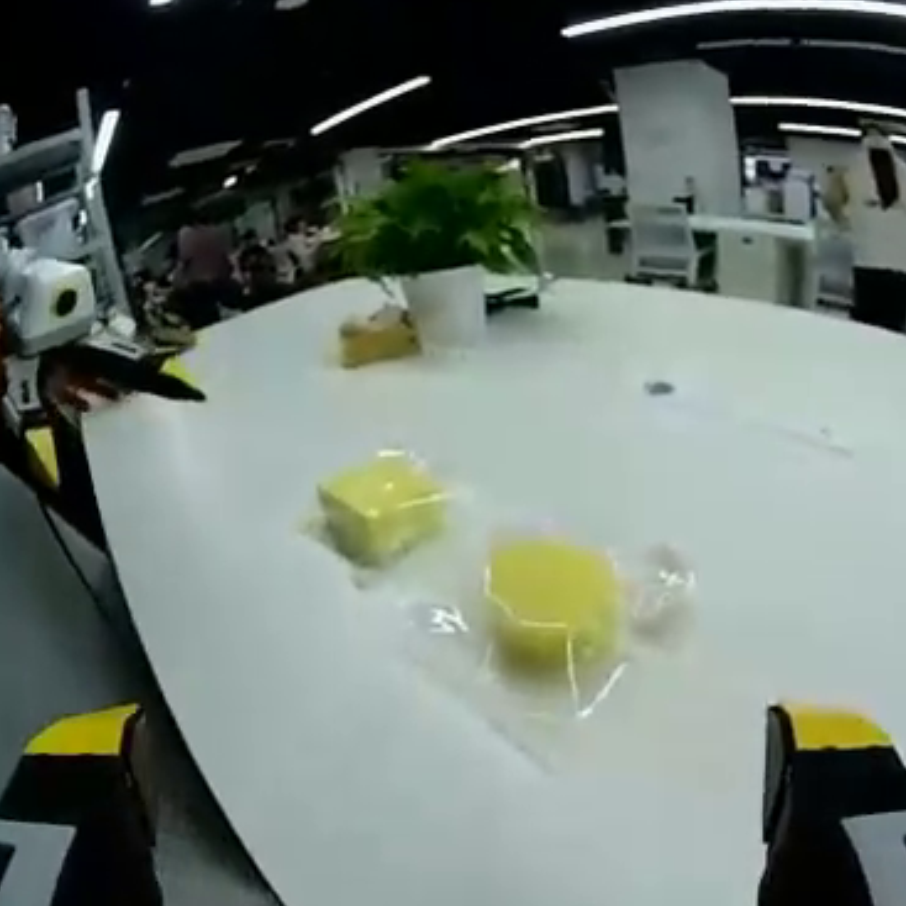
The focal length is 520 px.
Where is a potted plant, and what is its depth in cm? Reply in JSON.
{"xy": [448, 223], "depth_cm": 76.1}
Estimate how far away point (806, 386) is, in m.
0.545
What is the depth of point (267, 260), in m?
4.890
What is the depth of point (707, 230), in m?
2.649
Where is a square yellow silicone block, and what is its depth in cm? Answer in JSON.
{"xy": [383, 507], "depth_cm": 38.0}
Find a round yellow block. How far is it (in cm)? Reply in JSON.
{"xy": [554, 593], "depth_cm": 28.2}
